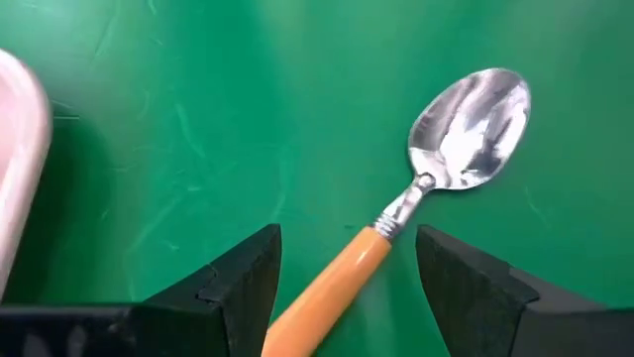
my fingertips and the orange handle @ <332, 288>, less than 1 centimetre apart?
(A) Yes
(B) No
B
